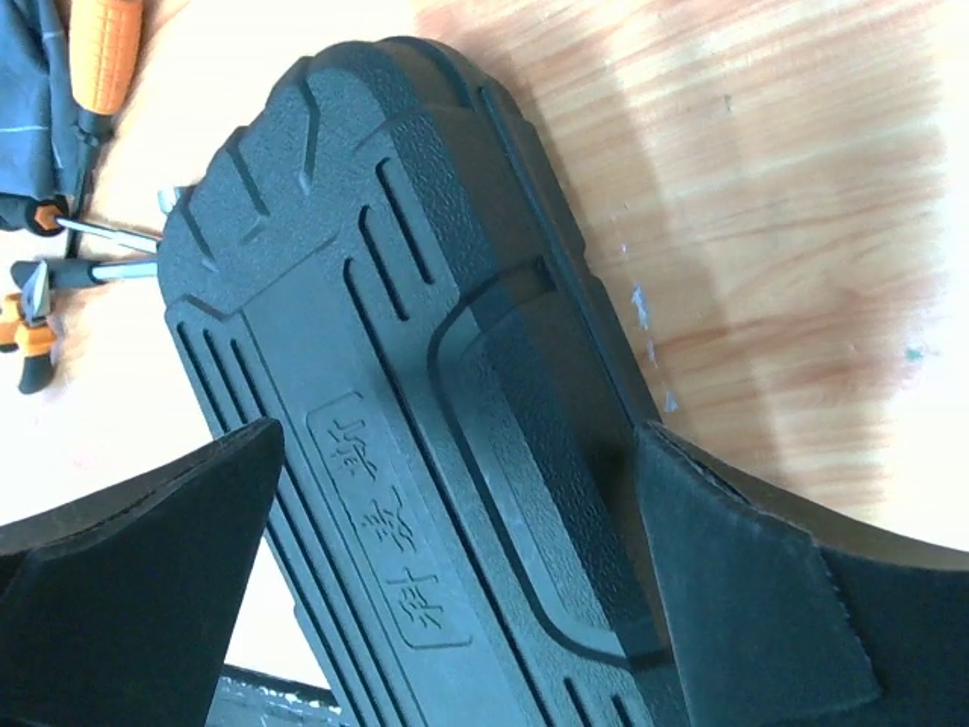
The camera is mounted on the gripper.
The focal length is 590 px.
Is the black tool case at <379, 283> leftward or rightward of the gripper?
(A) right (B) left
B
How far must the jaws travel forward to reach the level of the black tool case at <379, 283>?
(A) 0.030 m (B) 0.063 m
A
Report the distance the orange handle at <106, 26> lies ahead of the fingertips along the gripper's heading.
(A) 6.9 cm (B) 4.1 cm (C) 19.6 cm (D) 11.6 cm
C
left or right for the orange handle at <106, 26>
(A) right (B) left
B
